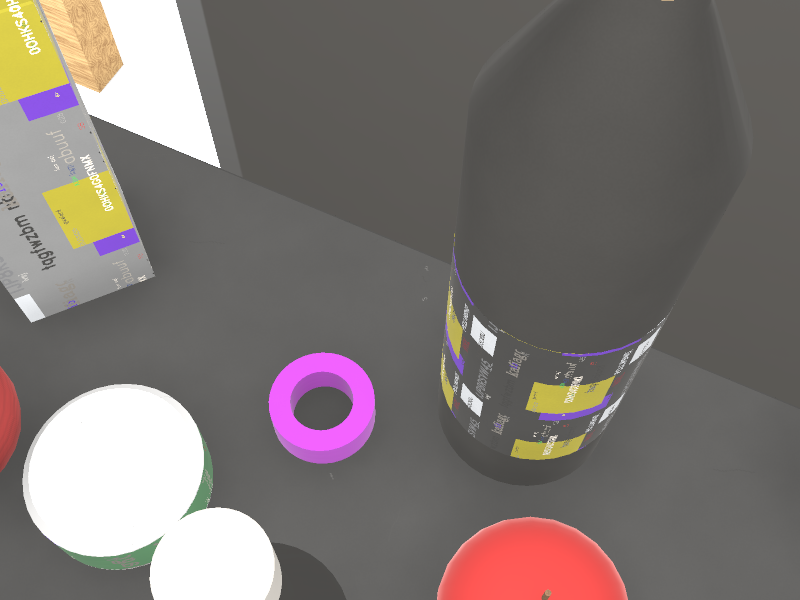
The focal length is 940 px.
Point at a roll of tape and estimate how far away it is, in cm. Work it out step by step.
Location: (309, 379)
Endpoints: (322, 353), (322, 463)
Span in the image = 463 - 353 = 110 px
Real span ~ 5.6 cm
Depth = focal length * real span / span in the image = 940 * 5.6 / 110 = 47.9 cm
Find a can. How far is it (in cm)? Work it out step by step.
Location: (116, 474)
Endpoints: (49, 539), (183, 408)
Span in the image = sqrt((183 - 49)**2 + (539 - 408)**2) = 187 px
Real span ~ 8.3 cm
Depth = focal length * real span / span in the image = 940 * 8.3 / 187 = 41.7 cm
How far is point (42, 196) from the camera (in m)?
0.44
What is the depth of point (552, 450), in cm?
43.0
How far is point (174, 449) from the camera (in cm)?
44.6
